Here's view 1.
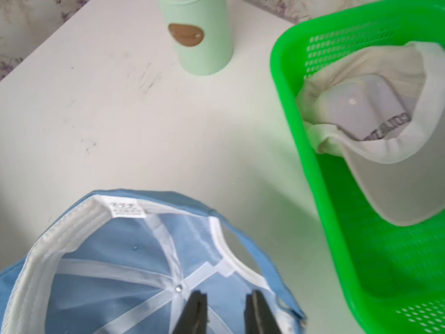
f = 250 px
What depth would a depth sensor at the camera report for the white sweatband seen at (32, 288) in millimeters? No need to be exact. 180 mm
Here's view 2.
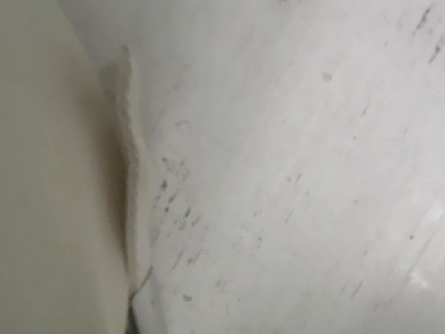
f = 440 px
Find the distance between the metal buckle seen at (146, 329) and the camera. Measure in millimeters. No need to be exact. 99 mm
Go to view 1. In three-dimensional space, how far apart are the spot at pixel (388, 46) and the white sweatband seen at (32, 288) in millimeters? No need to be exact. 487 mm
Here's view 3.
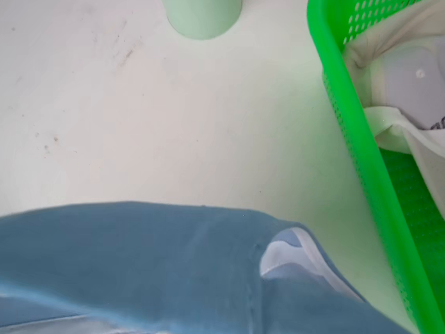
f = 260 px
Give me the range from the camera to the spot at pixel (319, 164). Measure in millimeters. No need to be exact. 298 mm
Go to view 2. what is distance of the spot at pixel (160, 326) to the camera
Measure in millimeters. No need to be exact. 100 mm
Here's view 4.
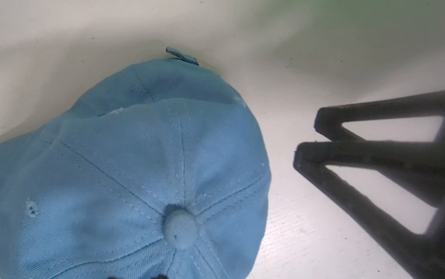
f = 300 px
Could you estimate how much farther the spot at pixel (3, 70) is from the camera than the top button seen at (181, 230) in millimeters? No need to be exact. 64 mm
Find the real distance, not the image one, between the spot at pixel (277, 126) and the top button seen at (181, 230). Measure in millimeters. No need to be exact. 165 mm
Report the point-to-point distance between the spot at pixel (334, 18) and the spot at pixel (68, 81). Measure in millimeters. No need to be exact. 236 mm
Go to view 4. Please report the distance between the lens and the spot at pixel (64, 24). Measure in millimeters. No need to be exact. 216 mm
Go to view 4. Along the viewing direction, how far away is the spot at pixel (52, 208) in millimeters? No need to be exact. 127 mm
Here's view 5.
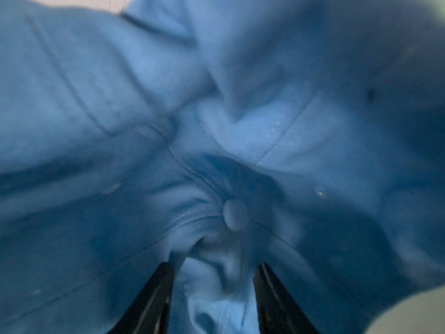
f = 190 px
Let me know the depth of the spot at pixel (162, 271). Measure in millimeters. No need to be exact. 83 mm
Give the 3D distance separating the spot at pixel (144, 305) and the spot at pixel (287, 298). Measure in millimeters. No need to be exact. 52 mm
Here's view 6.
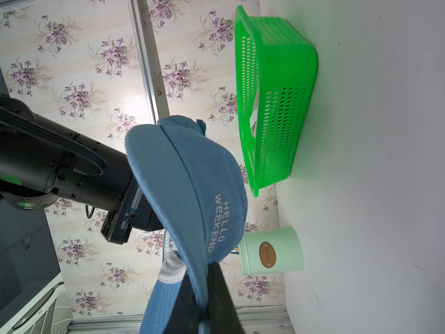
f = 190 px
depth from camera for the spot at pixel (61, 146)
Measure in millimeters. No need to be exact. 134 mm
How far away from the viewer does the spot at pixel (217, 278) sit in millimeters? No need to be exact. 79 mm
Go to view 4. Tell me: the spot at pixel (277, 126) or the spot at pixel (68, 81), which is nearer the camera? the spot at pixel (68, 81)
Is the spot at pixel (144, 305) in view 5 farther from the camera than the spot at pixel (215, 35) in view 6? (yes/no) no
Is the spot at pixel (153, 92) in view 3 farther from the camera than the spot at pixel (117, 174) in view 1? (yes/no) no
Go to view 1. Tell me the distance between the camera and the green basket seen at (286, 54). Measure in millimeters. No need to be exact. 345 mm
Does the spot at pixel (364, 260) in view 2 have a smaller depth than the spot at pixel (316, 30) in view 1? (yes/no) yes
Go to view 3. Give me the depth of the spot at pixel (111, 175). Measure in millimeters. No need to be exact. 324 mm
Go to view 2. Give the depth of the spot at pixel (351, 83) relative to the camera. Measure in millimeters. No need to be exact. 92 mm
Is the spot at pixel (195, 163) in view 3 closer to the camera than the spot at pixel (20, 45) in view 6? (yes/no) yes
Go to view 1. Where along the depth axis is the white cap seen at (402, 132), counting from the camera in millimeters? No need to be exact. 337 mm
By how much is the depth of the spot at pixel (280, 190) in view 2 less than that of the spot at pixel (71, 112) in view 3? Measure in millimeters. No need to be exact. 262 mm
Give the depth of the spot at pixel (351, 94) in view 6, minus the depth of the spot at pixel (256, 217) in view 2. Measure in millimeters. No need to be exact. 145 mm
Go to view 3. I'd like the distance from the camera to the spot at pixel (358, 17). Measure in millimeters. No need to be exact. 295 mm
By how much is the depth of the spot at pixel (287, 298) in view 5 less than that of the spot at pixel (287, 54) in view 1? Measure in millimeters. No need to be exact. 273 mm
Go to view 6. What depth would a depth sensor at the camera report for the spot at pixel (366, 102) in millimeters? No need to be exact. 220 mm
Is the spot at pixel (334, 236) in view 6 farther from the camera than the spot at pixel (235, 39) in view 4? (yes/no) yes
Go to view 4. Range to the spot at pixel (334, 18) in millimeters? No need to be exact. 292 mm
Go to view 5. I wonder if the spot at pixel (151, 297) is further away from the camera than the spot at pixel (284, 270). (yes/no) no
